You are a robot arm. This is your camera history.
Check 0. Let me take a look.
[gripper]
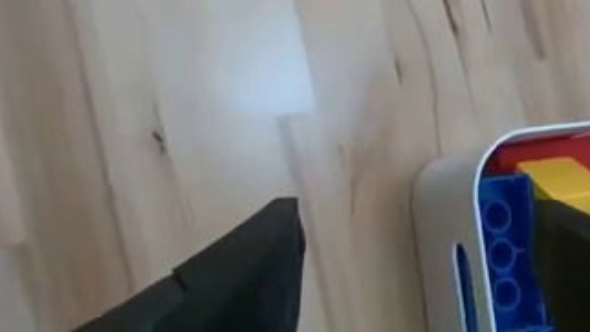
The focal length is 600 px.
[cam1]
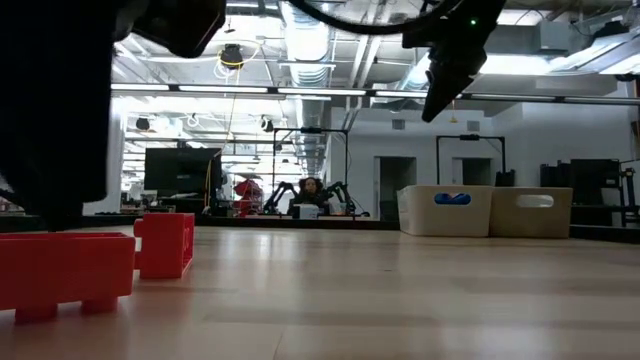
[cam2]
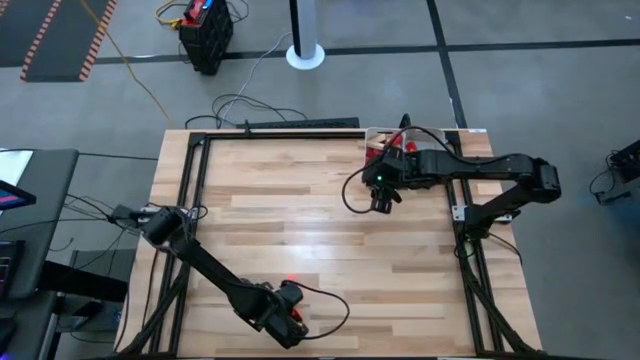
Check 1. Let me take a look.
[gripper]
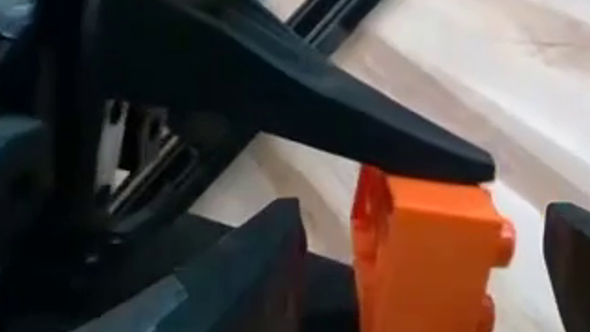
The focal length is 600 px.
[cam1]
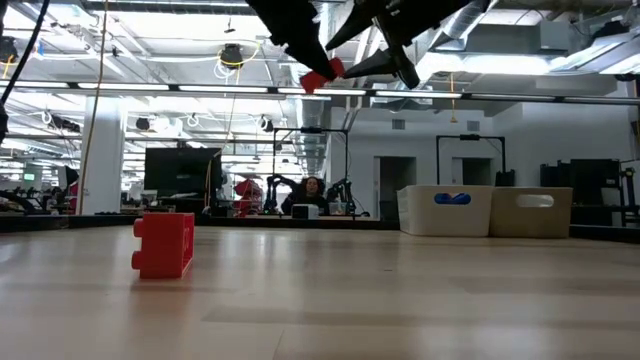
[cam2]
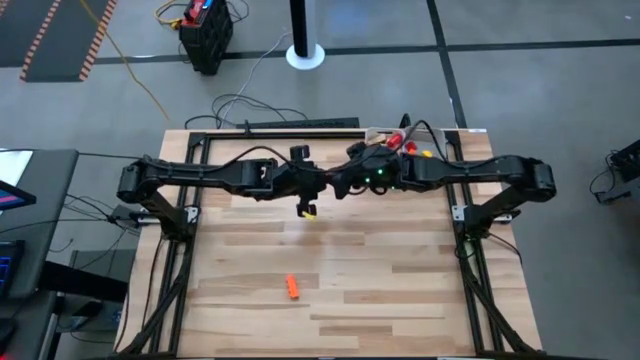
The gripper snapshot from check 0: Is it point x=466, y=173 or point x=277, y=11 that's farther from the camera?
Point x=277, y=11
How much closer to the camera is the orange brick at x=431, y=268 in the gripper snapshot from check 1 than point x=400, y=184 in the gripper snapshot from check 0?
18.1 centimeters
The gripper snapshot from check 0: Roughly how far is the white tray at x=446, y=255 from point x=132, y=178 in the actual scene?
~13.8 centimeters
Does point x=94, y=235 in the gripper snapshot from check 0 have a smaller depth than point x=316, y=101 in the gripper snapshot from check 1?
No
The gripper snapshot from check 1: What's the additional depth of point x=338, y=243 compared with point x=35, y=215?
~32.5 centimeters
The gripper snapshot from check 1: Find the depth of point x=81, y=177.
~13.7 centimeters
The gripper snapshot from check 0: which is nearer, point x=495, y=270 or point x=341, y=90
Point x=495, y=270
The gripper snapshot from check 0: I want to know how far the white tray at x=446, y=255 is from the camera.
~24.5 centimeters
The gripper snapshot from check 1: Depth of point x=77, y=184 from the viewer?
~13.8 centimeters
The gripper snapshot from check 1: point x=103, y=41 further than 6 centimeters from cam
Yes
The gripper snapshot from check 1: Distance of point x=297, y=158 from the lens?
~54.1 centimeters
